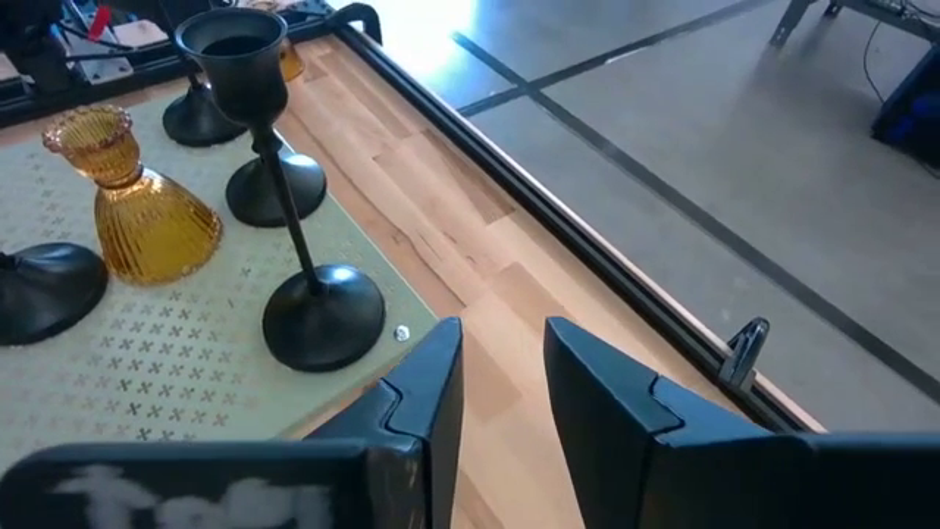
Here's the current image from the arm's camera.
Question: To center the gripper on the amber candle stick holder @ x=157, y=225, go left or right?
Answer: Left.

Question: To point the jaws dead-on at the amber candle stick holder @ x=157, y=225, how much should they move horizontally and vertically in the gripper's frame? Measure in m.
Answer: Left: 0.193 metres; down: 0.021 metres.

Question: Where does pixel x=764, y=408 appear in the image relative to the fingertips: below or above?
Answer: Below.

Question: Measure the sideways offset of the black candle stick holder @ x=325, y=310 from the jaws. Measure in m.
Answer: Left: 0.087 metres.

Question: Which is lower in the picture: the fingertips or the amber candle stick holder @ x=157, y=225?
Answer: The fingertips.

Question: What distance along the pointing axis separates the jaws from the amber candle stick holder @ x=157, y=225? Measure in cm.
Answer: 17.1 centimetres.

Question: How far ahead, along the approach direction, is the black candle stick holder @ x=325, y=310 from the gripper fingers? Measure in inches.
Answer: 5.2 inches.

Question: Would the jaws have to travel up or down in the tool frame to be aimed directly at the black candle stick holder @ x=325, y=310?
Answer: Down.

